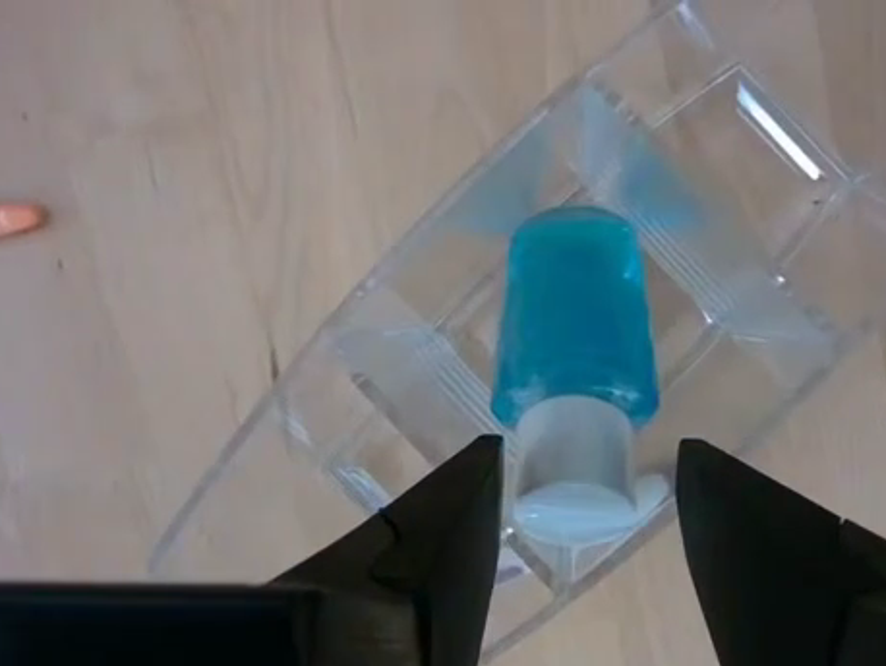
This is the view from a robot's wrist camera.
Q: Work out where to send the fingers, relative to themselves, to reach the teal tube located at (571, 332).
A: Go 0.2 centimetres left, 1.9 centimetres up and 1.5 centimetres forward.
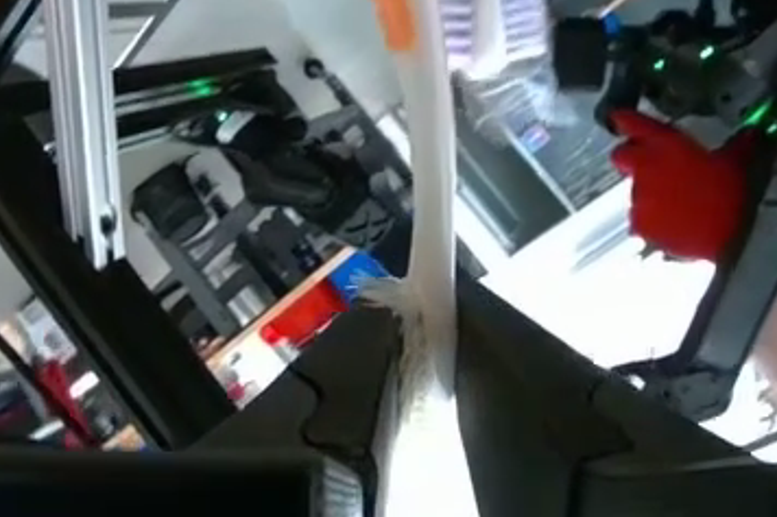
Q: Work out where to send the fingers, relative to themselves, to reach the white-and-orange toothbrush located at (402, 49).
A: Go 0.4 centimetres left, 4.0 centimetres up and 0.3 centimetres forward.
